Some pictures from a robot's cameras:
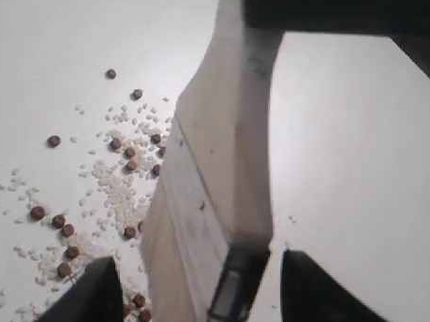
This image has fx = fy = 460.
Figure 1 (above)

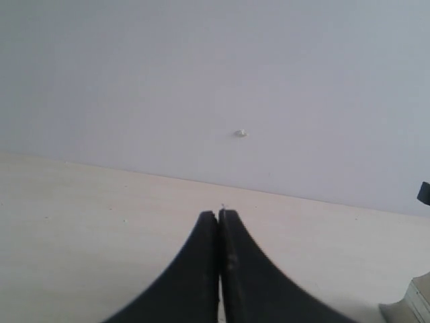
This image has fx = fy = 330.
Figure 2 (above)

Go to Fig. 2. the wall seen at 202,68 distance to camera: 59 cm
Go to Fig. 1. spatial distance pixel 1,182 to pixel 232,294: 21 cm
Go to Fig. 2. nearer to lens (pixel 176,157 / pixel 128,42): pixel 128,42
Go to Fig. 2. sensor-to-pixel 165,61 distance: 59 cm
